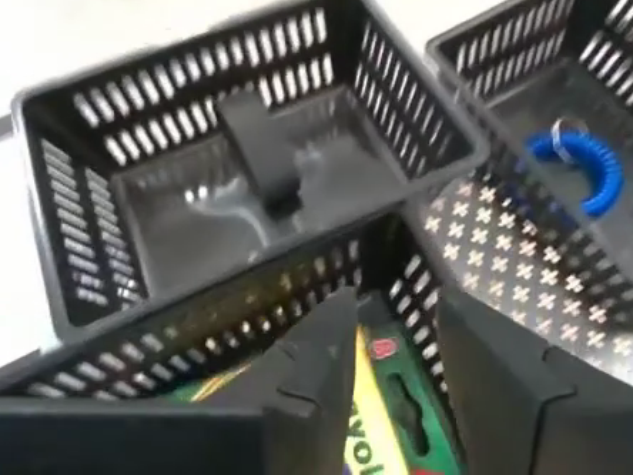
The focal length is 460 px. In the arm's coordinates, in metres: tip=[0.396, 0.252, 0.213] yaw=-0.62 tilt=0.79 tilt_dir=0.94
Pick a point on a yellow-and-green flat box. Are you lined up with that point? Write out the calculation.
Yellow-and-green flat box: at (375, 418)
Where the gripper would land if lowered vertically: (381, 358)
Offset right in the image ≈ -0.004 m
Offset up in the image ≈ -0.022 m
Image right, in the arm's axes = (cos(yaw), sin(yaw)) = (cos(-0.62), sin(-0.62)) = (0.814, -0.581)
Image up, in the arm's axes = (-sin(yaw), cos(yaw)) = (0.581, 0.814)
Move = offset right × image right + offset up × image up = -0.004 × (0.814, -0.581) + (-0.022) × (0.581, 0.814) = (-0.016, -0.016) m
Target = tip + move = (0.396, 0.252) + (-0.016, -0.016) = (0.380, 0.236) m
Distance to move = √((-0.016)² + (-0.016)²) = 0.023 m
Lined up (within 0.02 m)? 0.023 ≥ 0.02, so no
